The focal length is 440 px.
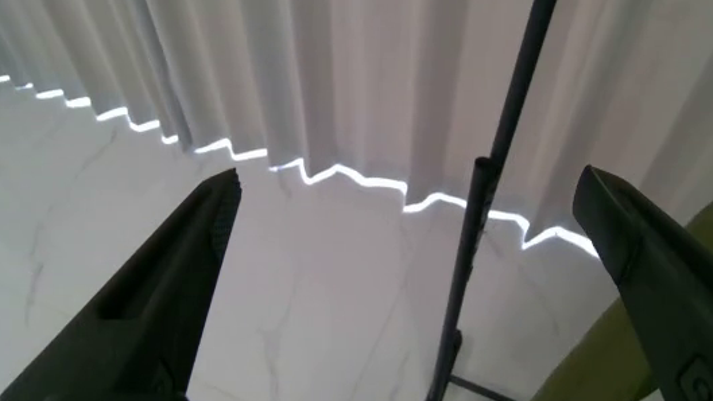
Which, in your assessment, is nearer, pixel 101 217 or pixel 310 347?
pixel 310 347

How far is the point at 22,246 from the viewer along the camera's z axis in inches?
58.07

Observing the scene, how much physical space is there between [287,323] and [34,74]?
1787 millimetres

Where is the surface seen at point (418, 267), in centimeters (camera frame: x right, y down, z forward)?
(19.7, 20.9, 137.9)

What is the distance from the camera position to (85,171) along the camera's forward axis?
1.730m

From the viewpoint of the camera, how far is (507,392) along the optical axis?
1.097 m

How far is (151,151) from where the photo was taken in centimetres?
180.5

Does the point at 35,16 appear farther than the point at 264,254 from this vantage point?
Yes

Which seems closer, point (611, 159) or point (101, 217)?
point (611, 159)

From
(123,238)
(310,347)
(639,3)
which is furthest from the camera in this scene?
(123,238)

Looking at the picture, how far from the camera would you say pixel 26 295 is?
1.338 m

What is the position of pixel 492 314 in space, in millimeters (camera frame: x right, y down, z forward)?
(395, 329, 1256)

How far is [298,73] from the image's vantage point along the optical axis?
4.604 feet

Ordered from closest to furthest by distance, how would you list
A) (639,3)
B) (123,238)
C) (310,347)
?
(639,3), (310,347), (123,238)

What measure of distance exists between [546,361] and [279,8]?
1.263 metres

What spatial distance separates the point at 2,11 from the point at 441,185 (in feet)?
6.439

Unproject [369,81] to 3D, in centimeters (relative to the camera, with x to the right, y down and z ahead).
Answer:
(4.5, -37.9, 138.2)

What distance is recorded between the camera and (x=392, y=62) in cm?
129.5

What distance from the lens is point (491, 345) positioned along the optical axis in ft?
3.903

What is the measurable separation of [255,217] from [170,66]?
60.4 centimetres

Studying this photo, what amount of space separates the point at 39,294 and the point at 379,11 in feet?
4.271

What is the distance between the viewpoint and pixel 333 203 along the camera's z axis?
158.2 centimetres

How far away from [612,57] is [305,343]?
3.544ft
